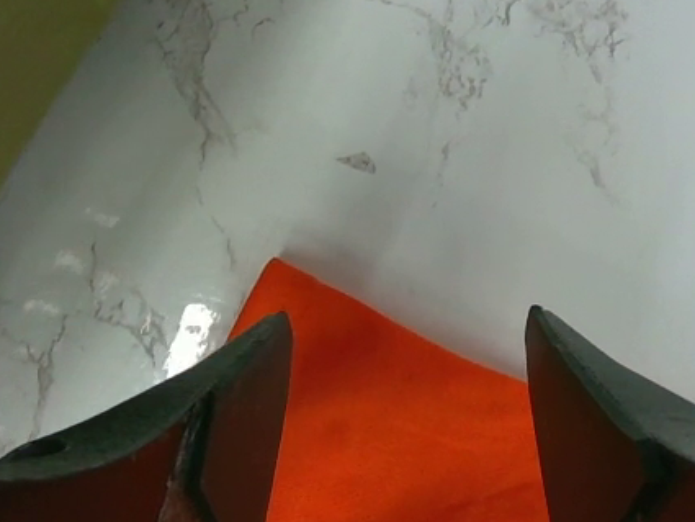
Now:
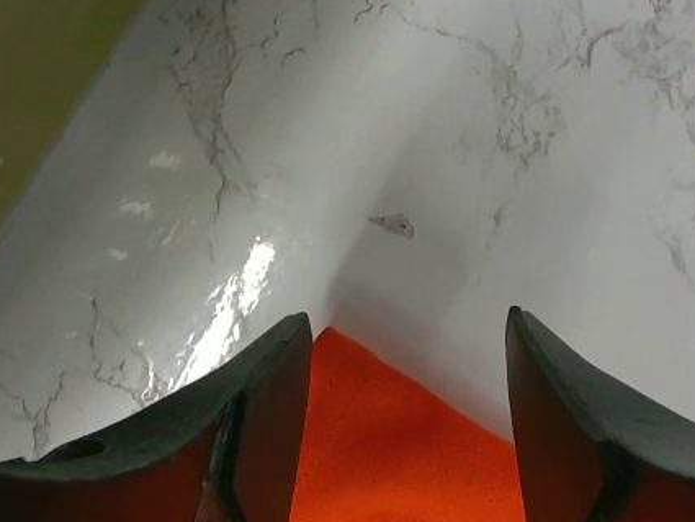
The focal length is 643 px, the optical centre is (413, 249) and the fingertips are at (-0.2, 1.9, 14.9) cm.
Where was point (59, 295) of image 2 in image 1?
[59, 244]
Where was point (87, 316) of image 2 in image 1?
[86, 262]
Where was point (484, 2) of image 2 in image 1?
out of view
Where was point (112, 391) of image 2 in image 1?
[112, 329]
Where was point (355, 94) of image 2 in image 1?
[317, 54]
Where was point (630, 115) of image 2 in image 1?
[545, 61]
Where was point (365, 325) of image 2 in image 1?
[337, 251]
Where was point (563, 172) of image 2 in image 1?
[495, 110]
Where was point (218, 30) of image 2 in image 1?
[196, 6]
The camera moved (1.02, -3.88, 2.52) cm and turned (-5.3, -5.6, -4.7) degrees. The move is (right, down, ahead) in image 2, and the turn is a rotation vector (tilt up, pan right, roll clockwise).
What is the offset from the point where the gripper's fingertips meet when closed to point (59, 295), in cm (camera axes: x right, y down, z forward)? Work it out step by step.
Match in image 1: (59, 244)
Lens distortion: small
Without the rotation = (59, 244) rotated by (5.3, 5.6, 4.7) degrees = (139, 161)
Parallax in y = 161 - 295 = -134 px
Pixels from centre = 161 - 249 = -88 px
Depth = (focal length * move down - pixels from centre * move ahead) / parallax = (643 * (-3.88) - (-88) * 2.52) / (-134) = (-2494.84 - (-221.76)) / (-134) = -2273.08 / (-134) = 17.0 cm
Right of the camera = (x - centre x) * depth / focal length = (59 - 413) * 17.0 / 643 = -9.4 cm
Down from the camera = (y - centre y) * depth / focal length = (295 - 249) * 17.0 / 643 = 1.2 cm
Offset = (right, down, depth) - fingertips = (-9.4, 1.2, 17.0) - (-0.2, 1.9, 14.9) = (-9.2, -0.7, 2.1) cm
Would closing now pinch that exact spot? no
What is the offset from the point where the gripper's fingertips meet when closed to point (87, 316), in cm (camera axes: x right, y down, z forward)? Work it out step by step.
Match in image 1: (86, 262)
Lens distortion: small
Without the rotation = (86, 262) rotated by (5.3, 5.6, 4.7) degrees = (163, 180)
Parallax in y = 180 - 316 = -136 px
Pixels from centre = 180 - 249 = -69 px
Depth = (focal length * move down - pixels from centre * move ahead) / parallax = (643 * (-3.88) - (-69) * 2.52) / (-136) = (-2494.84 - (-173.88)) / (-136) = -2320.96 / (-136) = 17.1 cm
Right of the camera = (x - centre x) * depth / focal length = (87 - 413) * 17.1 / 643 = -8.7 cm
Down from the camera = (y - centre y) * depth / focal length = (316 - 249) * 17.1 / 643 = 1.8 cm
Offset = (right, down, depth) - fingertips = (-8.7, 1.8, 17.1) - (-0.2, 1.9, 14.9) = (-8.5, -0.1, 2.2) cm
Would closing now pinch that exact spot? no
